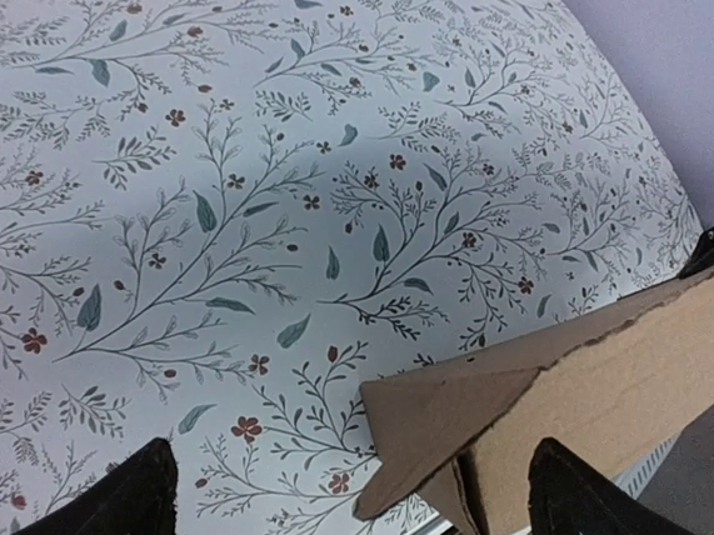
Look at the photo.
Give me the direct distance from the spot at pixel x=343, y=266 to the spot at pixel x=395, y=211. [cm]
That's roughly 7.1 cm.
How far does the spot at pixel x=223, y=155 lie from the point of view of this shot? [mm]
Roughly 322 mm from the viewpoint.
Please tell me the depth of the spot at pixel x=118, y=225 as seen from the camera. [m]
0.279 m or so.
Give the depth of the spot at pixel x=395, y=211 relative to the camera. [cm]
About 36.1 cm.
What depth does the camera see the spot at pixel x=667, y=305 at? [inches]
That's 5.9 in.
